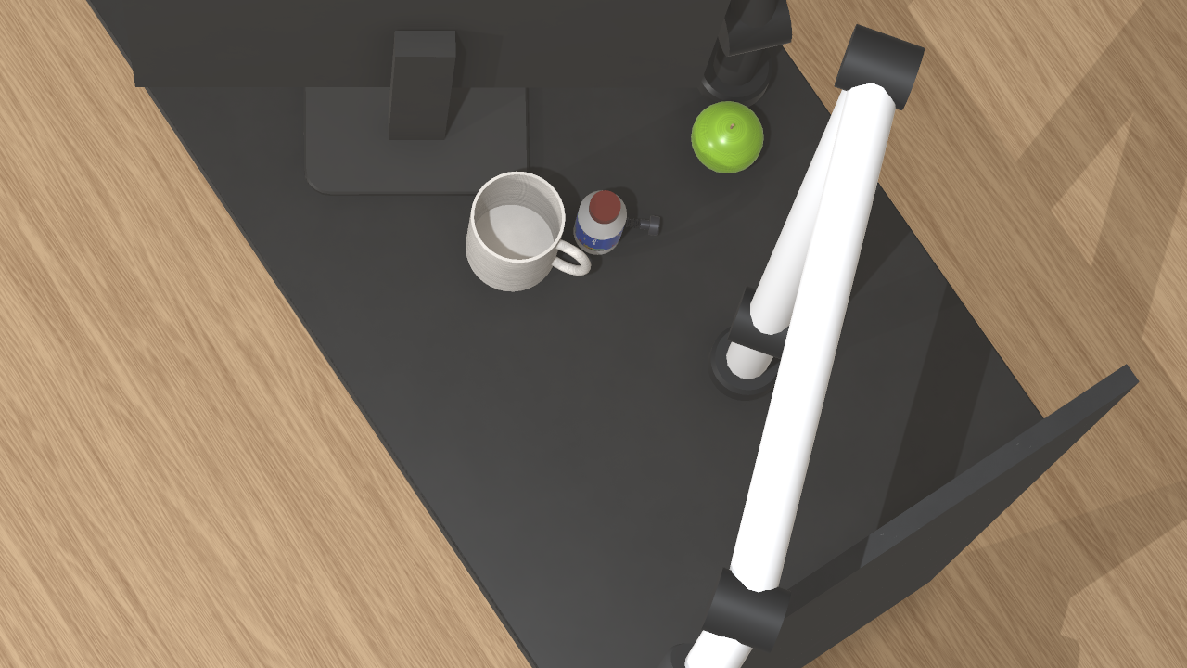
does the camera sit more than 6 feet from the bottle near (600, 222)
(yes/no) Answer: Yes.
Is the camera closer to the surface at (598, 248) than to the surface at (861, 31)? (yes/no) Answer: No.
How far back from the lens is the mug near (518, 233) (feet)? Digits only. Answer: 11.6
